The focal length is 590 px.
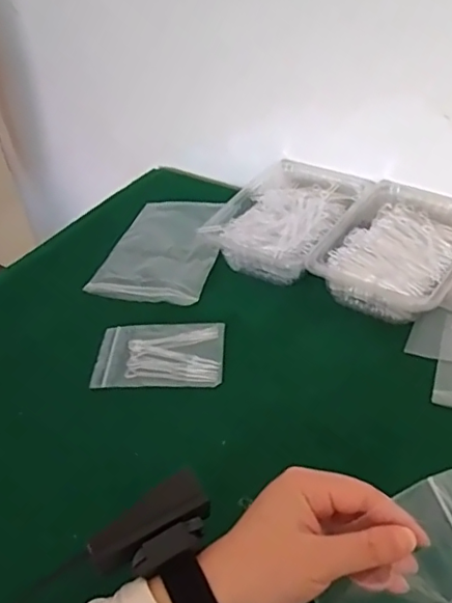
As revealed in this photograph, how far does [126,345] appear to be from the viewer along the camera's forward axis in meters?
0.564

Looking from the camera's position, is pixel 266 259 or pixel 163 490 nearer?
pixel 163 490

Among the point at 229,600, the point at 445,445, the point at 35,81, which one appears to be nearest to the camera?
the point at 229,600

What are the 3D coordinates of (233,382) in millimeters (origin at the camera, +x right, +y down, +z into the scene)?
(7, 72, 521)

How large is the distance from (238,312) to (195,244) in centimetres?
12.9

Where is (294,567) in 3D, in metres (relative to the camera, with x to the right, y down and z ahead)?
(0.036, 0.140, 0.306)

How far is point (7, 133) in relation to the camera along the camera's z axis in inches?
41.38

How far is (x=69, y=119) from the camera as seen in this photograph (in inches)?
41.28

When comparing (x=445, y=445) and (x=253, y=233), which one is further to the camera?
(x=253, y=233)

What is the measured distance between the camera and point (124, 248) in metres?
0.688

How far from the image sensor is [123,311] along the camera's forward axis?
1.979 feet

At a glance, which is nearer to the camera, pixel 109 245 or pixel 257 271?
pixel 257 271

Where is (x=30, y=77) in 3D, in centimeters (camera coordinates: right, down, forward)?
(-33.1, -37.8, 99.6)

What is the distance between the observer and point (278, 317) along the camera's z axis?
0.580 metres

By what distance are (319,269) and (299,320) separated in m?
0.053

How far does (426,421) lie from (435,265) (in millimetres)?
162

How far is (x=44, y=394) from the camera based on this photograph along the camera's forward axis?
51.3 cm

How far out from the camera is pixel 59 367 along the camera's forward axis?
0.531 m

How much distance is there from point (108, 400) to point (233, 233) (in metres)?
0.221

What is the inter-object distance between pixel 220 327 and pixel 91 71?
0.653 m

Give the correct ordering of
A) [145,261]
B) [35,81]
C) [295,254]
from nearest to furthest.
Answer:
[295,254]
[145,261]
[35,81]

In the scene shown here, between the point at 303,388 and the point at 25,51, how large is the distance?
0.782 meters

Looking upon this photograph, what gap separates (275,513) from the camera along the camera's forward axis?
1.060 feet
